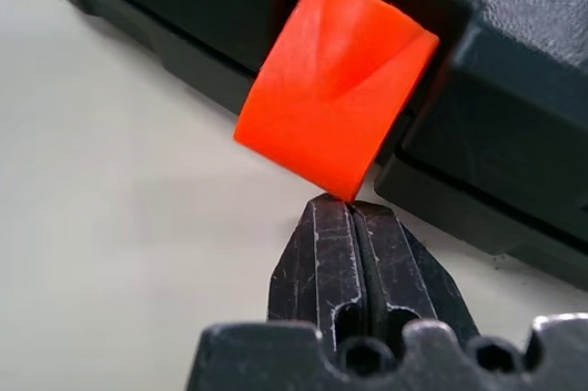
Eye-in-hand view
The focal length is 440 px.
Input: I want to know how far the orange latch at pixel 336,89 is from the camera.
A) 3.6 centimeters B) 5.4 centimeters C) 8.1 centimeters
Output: C
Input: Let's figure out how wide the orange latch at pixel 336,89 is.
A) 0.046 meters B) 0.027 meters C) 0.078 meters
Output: B
